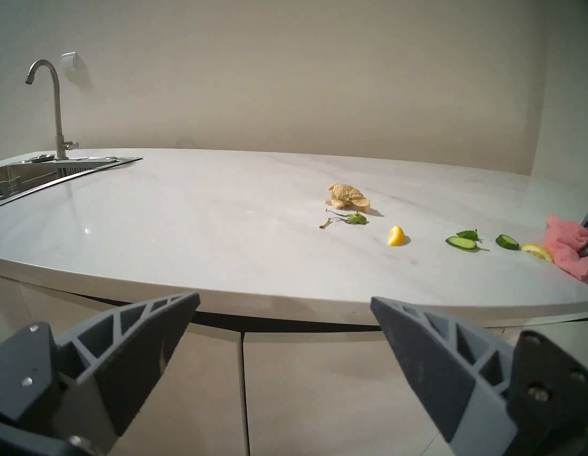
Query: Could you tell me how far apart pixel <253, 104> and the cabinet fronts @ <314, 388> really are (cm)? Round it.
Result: 104 cm.
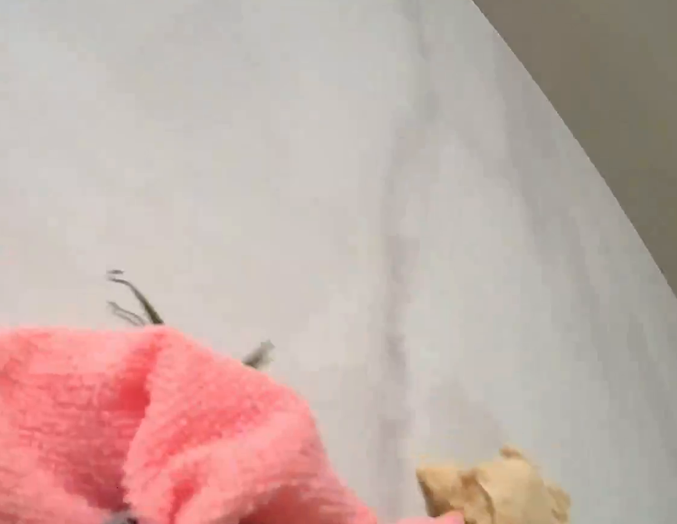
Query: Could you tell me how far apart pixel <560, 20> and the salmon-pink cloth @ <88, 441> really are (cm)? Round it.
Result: 85 cm.
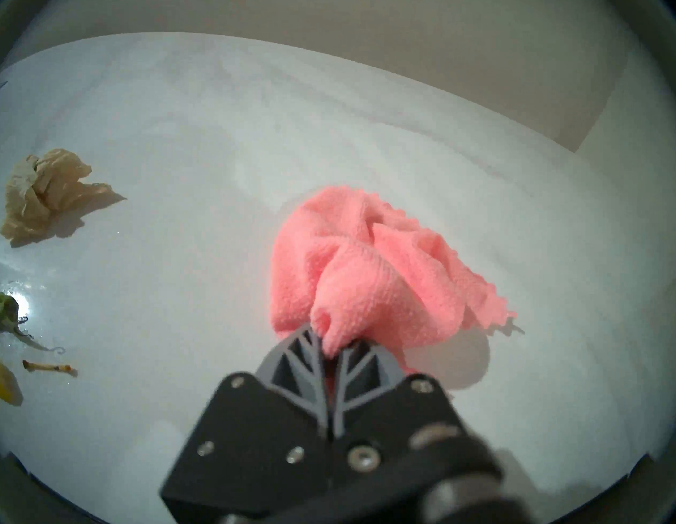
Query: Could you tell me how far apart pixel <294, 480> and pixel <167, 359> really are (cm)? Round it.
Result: 8 cm.
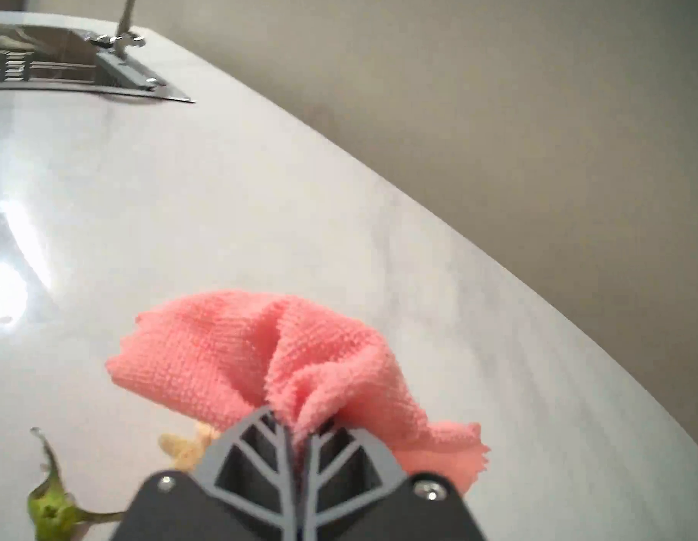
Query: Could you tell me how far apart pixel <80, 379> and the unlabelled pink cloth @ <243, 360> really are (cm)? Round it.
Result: 12 cm.
